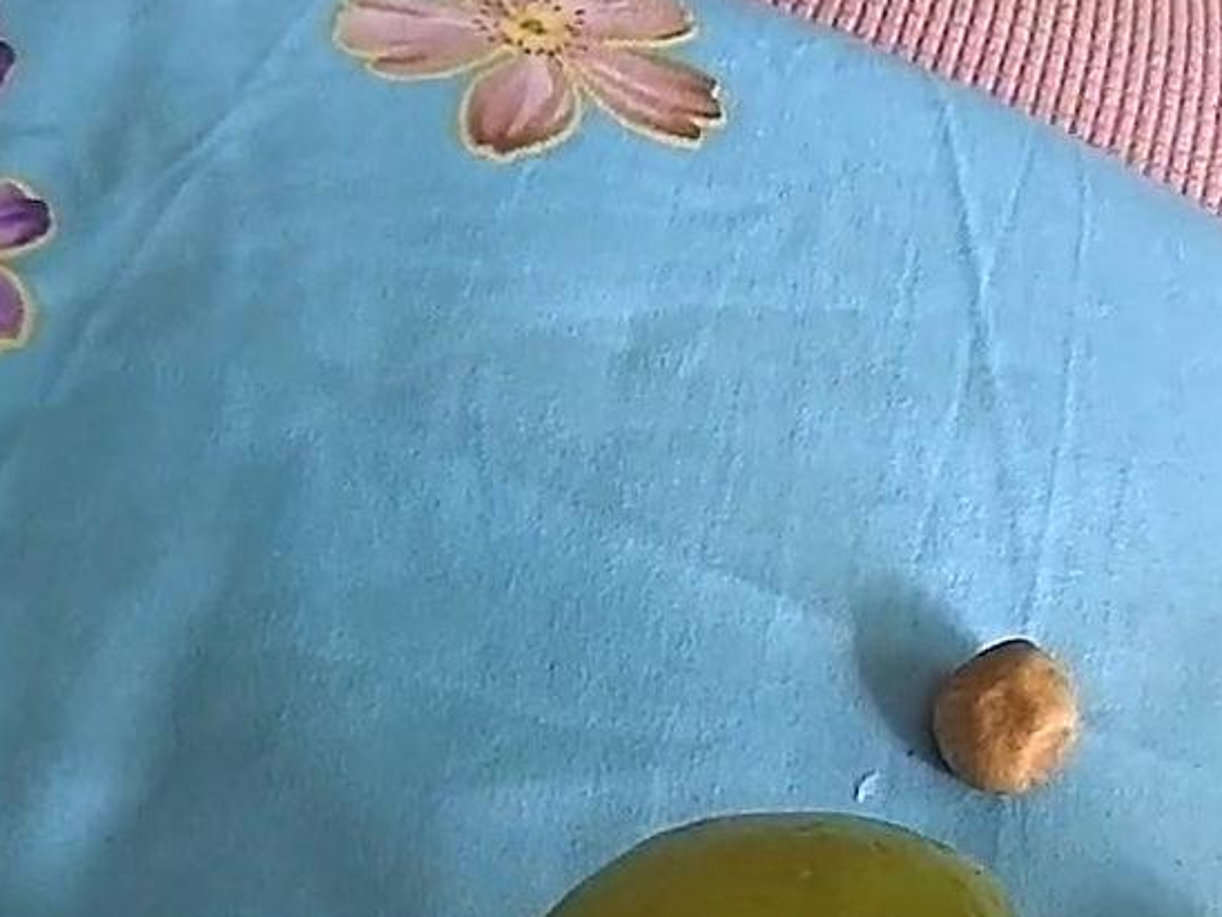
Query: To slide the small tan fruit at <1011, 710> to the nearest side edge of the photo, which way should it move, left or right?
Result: right
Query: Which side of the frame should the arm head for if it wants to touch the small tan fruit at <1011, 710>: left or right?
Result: right
